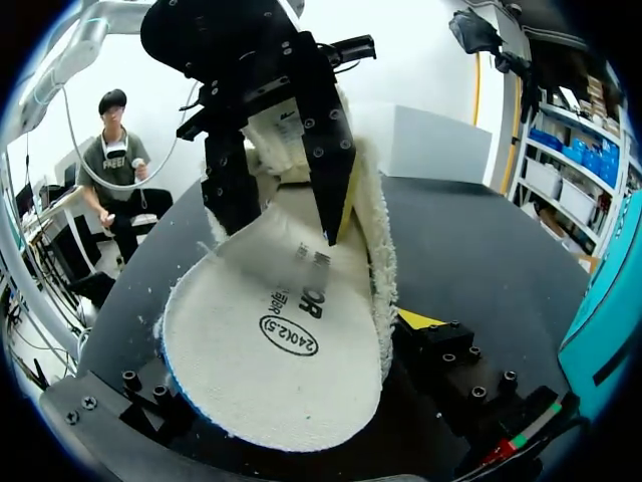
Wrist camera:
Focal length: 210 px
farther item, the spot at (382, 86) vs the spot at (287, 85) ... the spot at (382, 86)
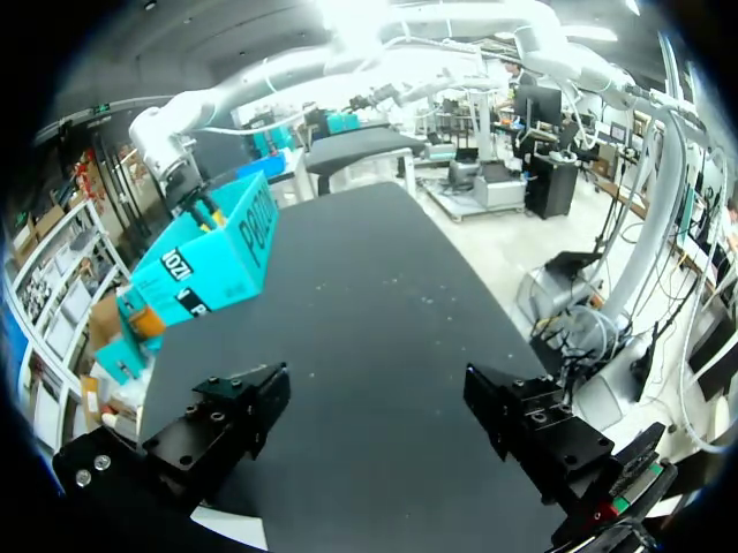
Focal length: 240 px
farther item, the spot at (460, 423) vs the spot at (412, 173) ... the spot at (412, 173)
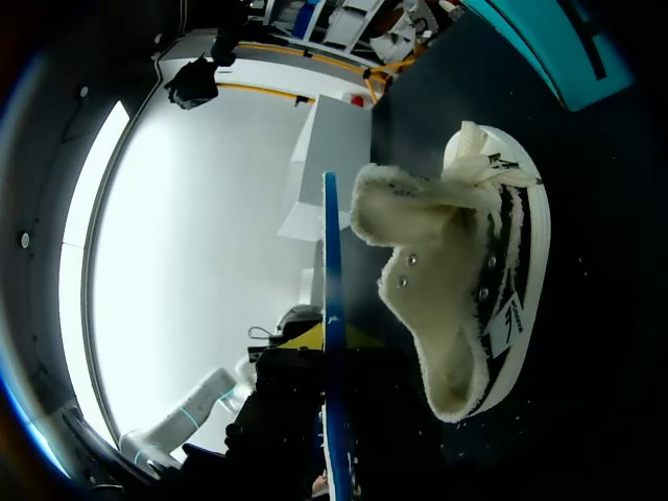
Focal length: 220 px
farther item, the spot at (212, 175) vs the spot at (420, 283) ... the spot at (212, 175)
